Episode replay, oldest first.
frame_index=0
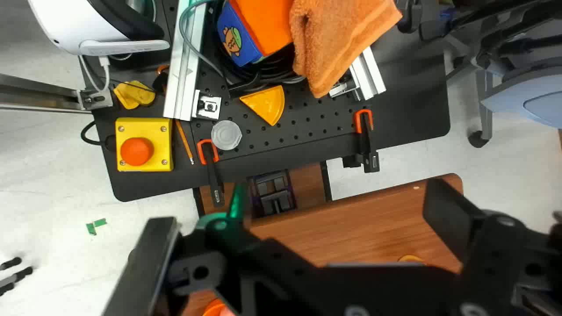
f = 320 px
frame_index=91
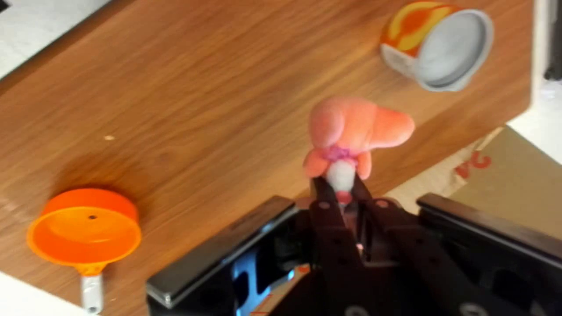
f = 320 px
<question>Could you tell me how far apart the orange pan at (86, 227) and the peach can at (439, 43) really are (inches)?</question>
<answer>about 14.3 inches</answer>
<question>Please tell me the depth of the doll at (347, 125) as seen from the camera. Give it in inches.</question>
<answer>about 6.0 inches</answer>
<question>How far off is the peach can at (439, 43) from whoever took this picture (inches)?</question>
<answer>about 10.3 inches</answer>
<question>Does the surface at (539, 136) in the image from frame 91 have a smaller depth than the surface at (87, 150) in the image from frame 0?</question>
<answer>yes</answer>
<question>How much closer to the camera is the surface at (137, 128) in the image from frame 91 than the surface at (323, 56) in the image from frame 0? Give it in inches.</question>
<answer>4.3 inches</answer>
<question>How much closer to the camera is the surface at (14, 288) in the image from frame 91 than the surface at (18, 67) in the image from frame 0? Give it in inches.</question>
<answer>28.1 inches</answer>
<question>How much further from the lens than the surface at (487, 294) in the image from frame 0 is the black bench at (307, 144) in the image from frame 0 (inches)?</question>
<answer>about 18.0 inches</answer>
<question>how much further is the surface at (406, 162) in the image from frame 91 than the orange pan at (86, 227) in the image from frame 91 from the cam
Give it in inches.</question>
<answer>about 3.2 inches</answer>
